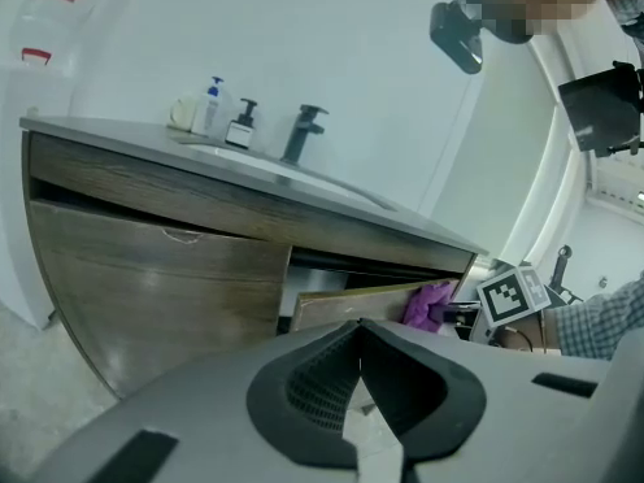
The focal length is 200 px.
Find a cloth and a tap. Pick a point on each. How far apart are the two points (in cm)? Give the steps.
Cloth: at (425, 305), depth: about 32.8 cm
Tap: at (303, 134), depth: about 53.7 cm
Gap in the image plane: about 49.3 cm
Depth gap = 53.7 - 32.8 = 20.9 cm
Total distance = sqrt(gap in the image plane^2 + depth gap^2) = sqrt(49.3^2 + 20.9^2) = 53.5 cm
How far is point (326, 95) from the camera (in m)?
0.585
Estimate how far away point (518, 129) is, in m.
1.264
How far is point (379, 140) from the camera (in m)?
0.716
